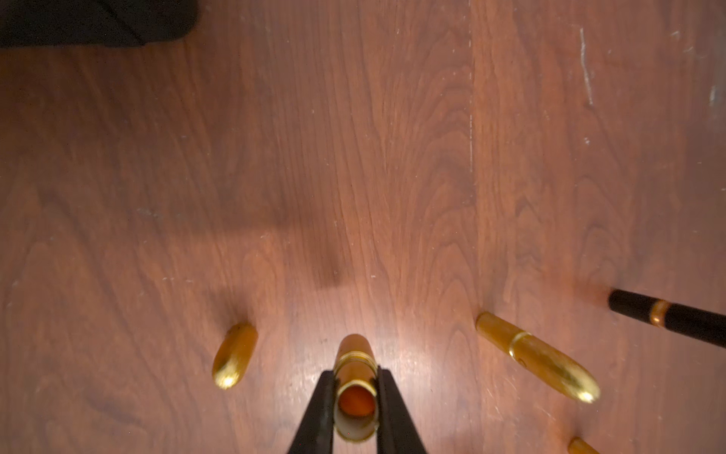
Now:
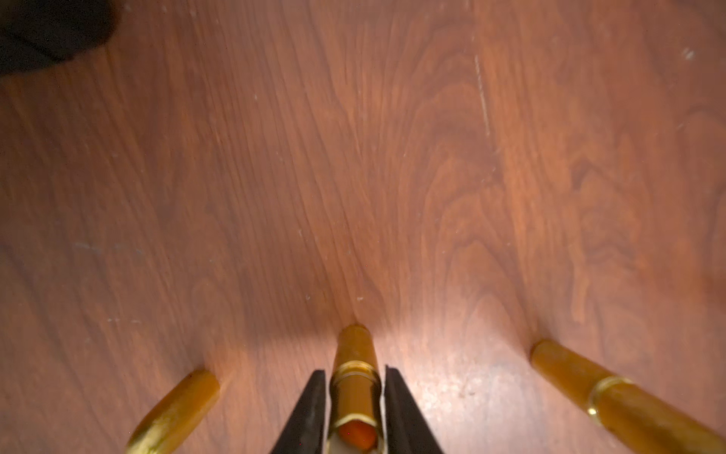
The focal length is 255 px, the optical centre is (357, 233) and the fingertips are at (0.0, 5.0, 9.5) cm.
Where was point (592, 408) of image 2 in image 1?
[511, 350]
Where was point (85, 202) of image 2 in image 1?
[150, 173]
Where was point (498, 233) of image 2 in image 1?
[468, 239]
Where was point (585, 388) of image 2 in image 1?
[508, 339]
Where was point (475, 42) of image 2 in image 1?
[471, 105]
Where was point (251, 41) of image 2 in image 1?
[314, 65]
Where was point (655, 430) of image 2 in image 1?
[541, 356]
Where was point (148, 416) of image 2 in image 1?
[219, 353]
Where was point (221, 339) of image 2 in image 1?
[264, 300]
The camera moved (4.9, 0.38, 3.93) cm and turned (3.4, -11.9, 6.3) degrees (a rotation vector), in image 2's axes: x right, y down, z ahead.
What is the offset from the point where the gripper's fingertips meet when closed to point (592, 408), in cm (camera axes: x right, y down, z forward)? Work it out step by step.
Same point in image 1: (511, 350)
Lens distortion: small
With the camera's turn undone = (511, 350) rotated by (-3.4, 11.9, -6.3) degrees = (619, 367)
Disparity in y = 367 - 408 = -41 px
Pixels from centre = 367 - 233 = 134 px
Depth = (focal length × move down - pixels from centre × move ahead) / disparity = (255 × 0.38 - 134 × 3.93) / (-41) = (96.9 - 526.62) / (-41) = -429.72 / (-41) = 10.5 cm
Right of the camera ≈ 9.7 cm
Down from the camera ≈ 6.8 cm
Offset = (right, down, depth) - fingertips = (9.7, 6.8, 10.5) - (0.0, 5.0, 9.5) = (9.7, 1.8, 1.0) cm
Is that point where the fingertips would close? no
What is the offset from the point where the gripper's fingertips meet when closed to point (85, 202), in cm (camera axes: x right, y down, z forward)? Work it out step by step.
Same point in image 1: (150, 173)
Lens distortion: small
With the camera's turn undone = (150, 173) rotated by (-3.4, 11.9, -6.3) degrees = (224, 213)
Disparity in x = 224 - 85 = 139 px
Pixels from centre = 224 - 357 = -133 px
Depth = (focal length × move right - pixels from centre × move ahead) / disparity = (255 × 4.9 - (-133) × 3.93) / 139 = (1249.5 - (-522.69)) / 139 = 1772.19 / 139 = 12.7 cm
Right of the camera = (x - centre x) × depth / focal length = (85 - 357) × 12.7 / 255 = -13.5 cm
Down from the camera = (y - centre y) × depth / focal length = (202 - 233) × 12.7 / 255 = -1.5 cm
Offset = (right, down, depth) - fingertips = (-13.5, -1.5, 12.7) - (0.0, 5.0, 9.5) = (-13.5, -6.5, 3.2) cm
Is that point where the fingertips would close? no
